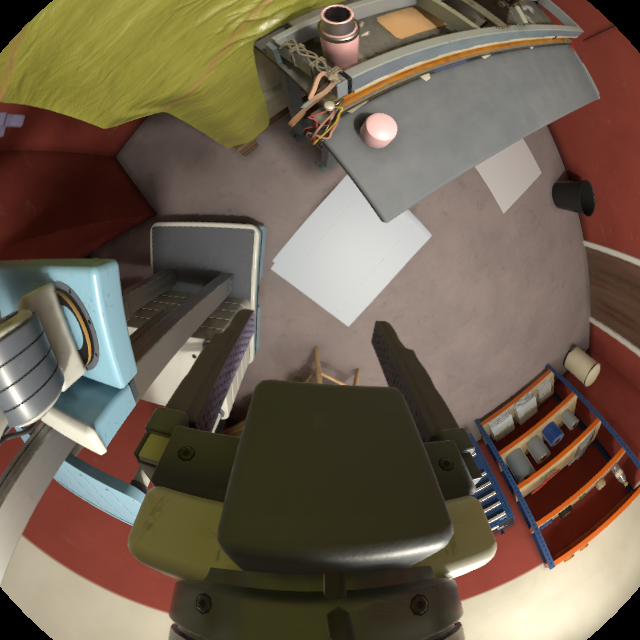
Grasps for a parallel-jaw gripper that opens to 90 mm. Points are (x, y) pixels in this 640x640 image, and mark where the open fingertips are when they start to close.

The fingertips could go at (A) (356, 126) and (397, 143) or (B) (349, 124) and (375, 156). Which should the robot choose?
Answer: A

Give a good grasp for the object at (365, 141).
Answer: [[360, 119], [395, 144]]

